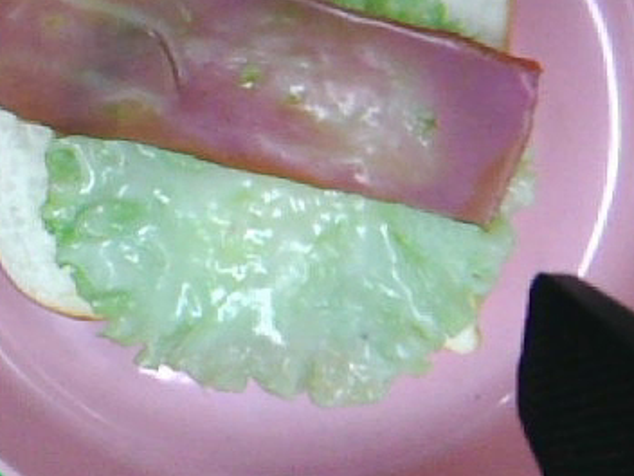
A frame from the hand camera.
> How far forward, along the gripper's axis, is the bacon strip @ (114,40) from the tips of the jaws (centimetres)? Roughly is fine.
9 centimetres forward.
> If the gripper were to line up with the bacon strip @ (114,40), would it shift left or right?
Left for the bacon strip @ (114,40).
